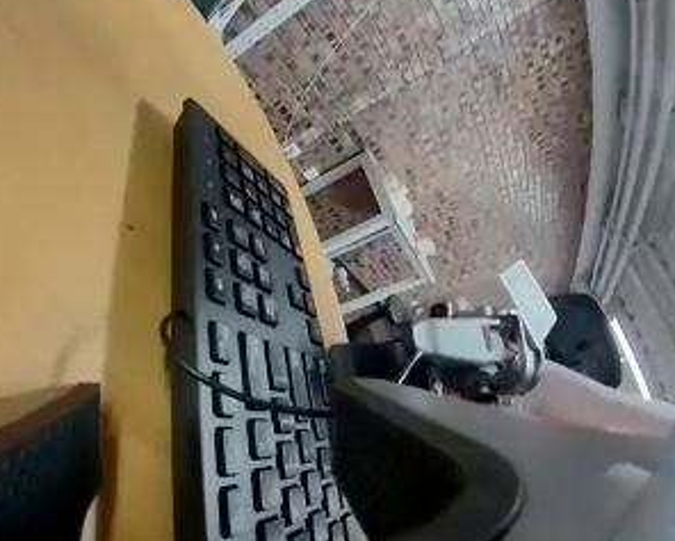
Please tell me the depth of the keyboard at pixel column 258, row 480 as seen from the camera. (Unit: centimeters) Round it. 13cm
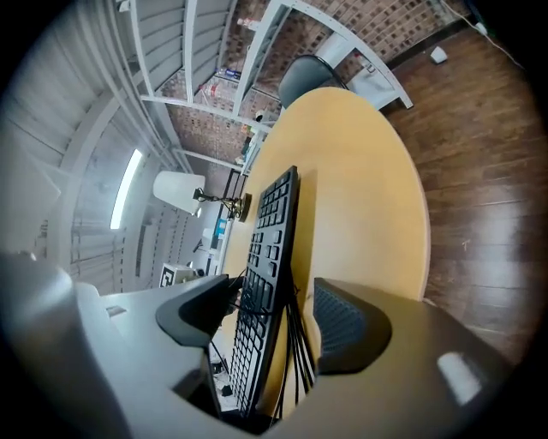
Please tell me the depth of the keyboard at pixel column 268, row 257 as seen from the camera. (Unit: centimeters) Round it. 16cm
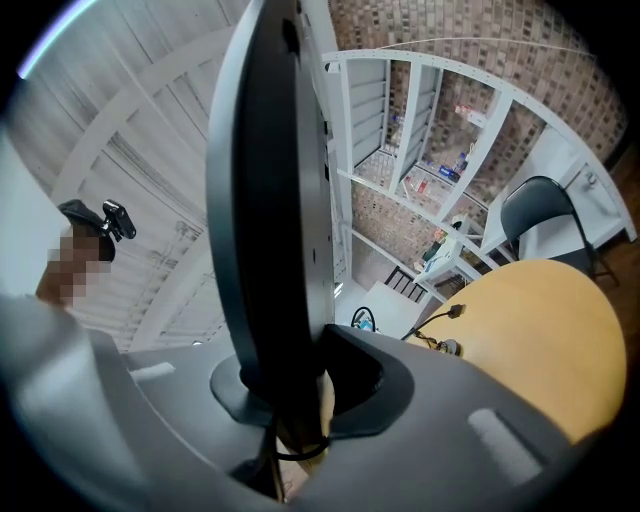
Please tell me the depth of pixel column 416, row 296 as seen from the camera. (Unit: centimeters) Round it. 281cm
